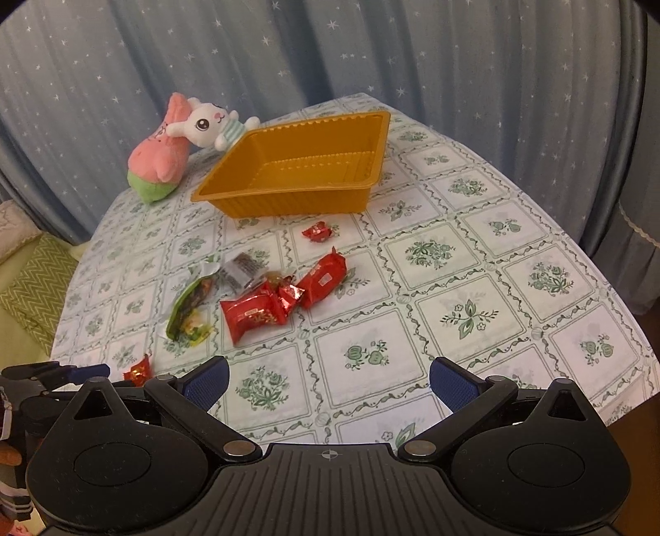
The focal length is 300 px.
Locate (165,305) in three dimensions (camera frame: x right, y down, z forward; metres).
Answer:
(-0.225, 0.027, 0.383)

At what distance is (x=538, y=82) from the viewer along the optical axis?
69.4 cm

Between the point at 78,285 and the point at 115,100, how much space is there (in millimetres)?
676

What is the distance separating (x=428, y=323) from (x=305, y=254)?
172 millimetres

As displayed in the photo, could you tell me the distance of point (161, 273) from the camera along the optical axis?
0.43m

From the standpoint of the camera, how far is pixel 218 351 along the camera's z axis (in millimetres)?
312

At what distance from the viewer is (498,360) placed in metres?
0.23

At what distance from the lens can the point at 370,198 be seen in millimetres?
411

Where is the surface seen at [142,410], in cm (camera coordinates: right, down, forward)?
(-5.7, 3.8, 7.6)

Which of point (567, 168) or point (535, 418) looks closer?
point (535, 418)

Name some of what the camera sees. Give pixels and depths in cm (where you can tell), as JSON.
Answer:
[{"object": "empty orange tray", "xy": [305, 164], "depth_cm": 50.8}, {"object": "green cushion", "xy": [32, 288]}, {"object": "small red candy", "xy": [317, 231], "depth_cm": 36.4}]

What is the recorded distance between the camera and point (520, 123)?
82.8 centimetres

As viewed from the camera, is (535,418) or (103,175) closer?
(535,418)

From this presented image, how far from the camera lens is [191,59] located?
652mm

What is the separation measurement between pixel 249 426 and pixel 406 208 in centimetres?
31.1

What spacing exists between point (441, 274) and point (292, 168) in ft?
1.11

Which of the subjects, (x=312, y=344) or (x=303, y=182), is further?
(x=303, y=182)

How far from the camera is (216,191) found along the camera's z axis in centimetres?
44.6
